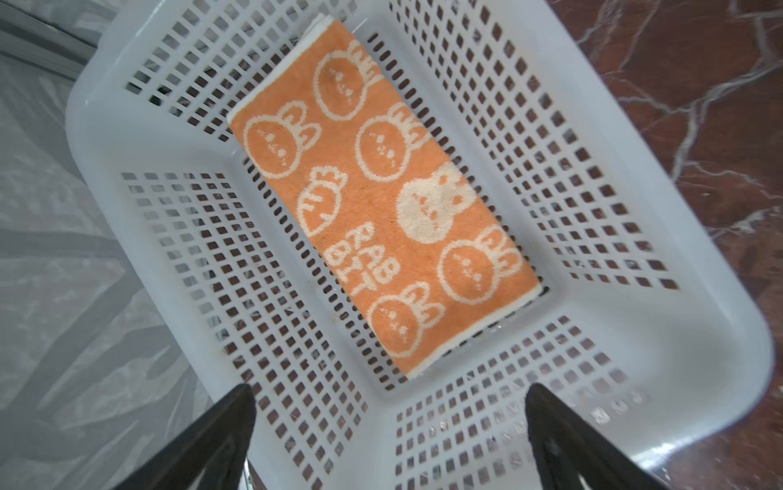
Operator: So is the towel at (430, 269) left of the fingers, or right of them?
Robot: For alignment with the towel, the direction of travel is right.
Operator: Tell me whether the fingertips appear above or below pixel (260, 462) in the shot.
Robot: The fingertips appear above pixel (260, 462) in the shot.
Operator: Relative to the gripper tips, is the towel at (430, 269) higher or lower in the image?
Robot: The towel at (430, 269) is higher in the image.
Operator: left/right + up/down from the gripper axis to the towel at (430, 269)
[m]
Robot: The alignment correction needed for the towel at (430, 269) in the end effector's frame is 0.036 meters right and 0.032 meters down.
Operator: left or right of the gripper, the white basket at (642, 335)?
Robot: To grasp the white basket, the jaws have to slide right.
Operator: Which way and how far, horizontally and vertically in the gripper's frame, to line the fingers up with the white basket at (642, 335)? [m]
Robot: The in-plane displacement from the gripper axis to the white basket at (642, 335) amounts to 0.147 meters right and 0.027 meters down.
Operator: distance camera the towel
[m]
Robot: The z-distance from the camera to the towel is 0.228 meters.
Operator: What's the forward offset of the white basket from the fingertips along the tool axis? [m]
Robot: Only counting the approach direction, the white basket is forward of the fingertip plane by 0.056 meters.
